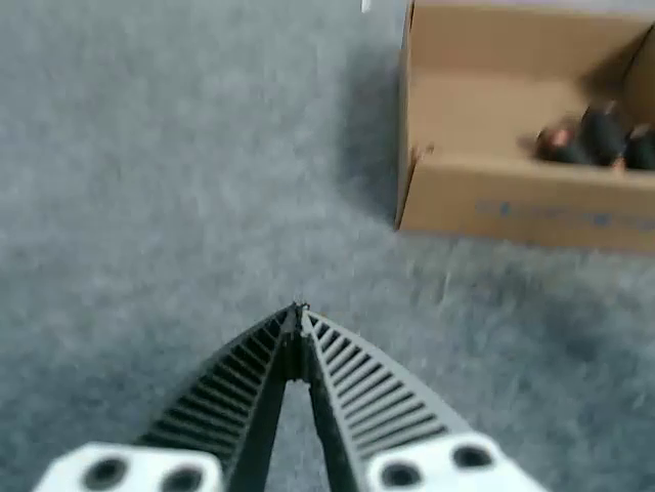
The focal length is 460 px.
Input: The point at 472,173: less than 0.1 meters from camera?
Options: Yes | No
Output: No
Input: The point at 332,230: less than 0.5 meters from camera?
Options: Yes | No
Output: Yes
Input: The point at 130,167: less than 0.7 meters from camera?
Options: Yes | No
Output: Yes
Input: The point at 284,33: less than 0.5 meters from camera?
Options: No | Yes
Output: Yes
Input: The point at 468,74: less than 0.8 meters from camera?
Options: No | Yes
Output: Yes
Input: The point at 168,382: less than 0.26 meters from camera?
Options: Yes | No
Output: Yes
